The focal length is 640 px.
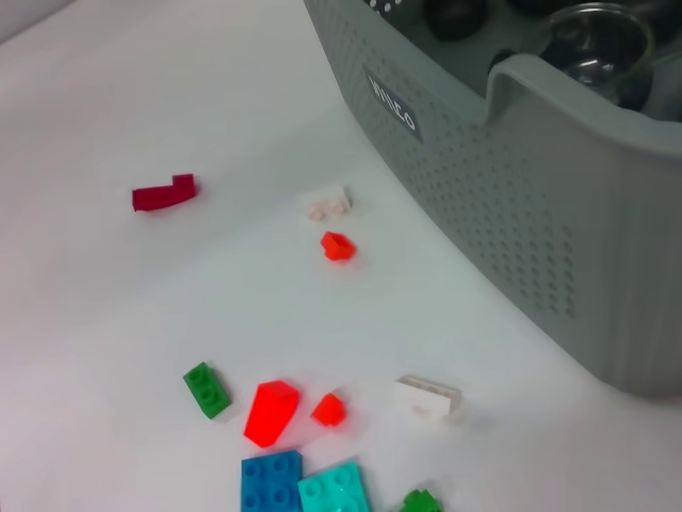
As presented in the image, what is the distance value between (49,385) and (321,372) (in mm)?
192

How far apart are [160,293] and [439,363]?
0.672 feet

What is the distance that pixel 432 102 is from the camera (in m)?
0.272

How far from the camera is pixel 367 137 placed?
470mm

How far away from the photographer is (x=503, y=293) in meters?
0.366

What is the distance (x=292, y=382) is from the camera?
0.377 metres

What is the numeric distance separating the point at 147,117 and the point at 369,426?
0.356m

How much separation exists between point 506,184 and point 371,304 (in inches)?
6.11

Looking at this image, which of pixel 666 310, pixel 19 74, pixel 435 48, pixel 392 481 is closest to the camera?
pixel 666 310

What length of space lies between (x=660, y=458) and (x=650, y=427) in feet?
0.048

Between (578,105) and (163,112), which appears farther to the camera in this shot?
(163,112)

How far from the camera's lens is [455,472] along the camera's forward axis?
0.322 meters

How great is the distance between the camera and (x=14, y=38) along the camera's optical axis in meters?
0.722

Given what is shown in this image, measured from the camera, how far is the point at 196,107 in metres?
0.553

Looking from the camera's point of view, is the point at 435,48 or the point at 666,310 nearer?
the point at 666,310

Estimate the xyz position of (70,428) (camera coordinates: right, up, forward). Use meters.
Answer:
(-0.173, -0.106, 0.408)

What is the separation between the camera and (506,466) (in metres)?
0.316

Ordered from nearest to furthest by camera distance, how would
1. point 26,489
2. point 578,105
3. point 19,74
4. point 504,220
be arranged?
point 578,105 < point 504,220 < point 26,489 < point 19,74

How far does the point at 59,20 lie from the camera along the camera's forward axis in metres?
0.715

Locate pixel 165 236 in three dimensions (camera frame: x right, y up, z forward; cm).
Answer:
(-13.4, 1.7, 47.7)

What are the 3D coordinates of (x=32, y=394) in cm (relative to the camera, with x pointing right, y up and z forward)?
(-20.9, -9.0, 43.3)

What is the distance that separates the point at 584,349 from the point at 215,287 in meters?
0.241

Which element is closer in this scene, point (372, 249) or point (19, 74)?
point (372, 249)
